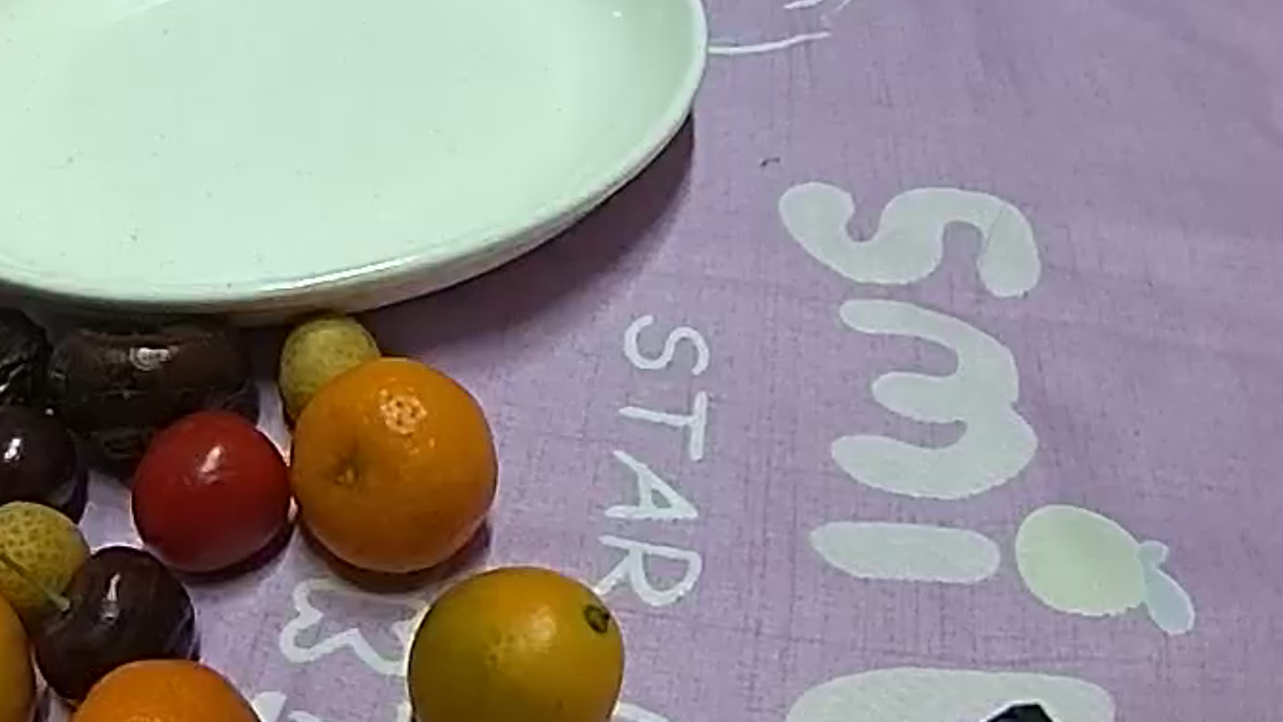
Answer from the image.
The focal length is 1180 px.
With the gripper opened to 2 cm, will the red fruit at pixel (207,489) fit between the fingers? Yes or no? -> no
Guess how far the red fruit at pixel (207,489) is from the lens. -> Its depth is about 0.219 m.
